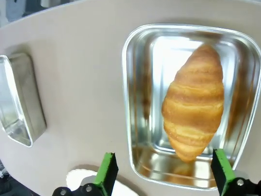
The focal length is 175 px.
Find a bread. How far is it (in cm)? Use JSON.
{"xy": [194, 102], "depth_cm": 16.7}
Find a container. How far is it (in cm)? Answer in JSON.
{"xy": [137, 89], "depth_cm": 18.9}
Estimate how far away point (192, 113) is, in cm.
17.0
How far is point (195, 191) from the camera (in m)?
0.28
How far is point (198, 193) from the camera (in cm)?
28.4
